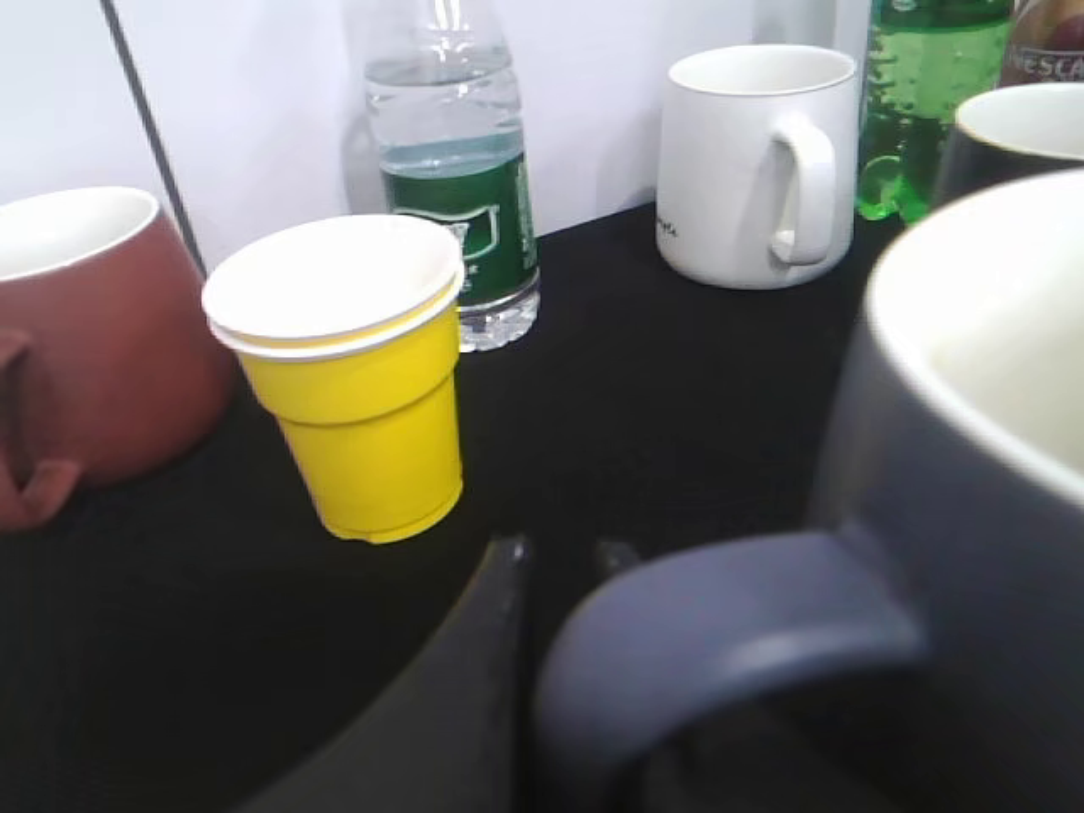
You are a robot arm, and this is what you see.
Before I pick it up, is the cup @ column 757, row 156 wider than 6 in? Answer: no
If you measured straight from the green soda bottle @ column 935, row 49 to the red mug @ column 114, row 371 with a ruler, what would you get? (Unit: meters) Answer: 0.36 m
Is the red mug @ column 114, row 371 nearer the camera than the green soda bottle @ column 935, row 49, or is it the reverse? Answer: the red mug
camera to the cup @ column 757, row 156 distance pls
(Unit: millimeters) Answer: 346 mm
